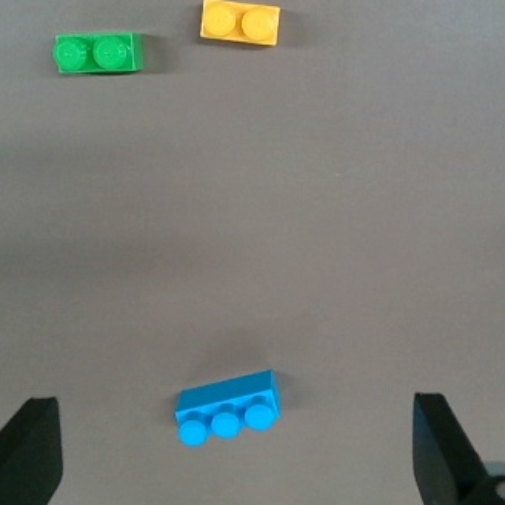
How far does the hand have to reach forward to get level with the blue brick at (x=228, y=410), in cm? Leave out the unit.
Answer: 37.5
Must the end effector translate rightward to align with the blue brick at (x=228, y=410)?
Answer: nope
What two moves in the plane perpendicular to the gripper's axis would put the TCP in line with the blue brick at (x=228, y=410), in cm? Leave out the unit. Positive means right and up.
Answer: (-3.6, -18.5)
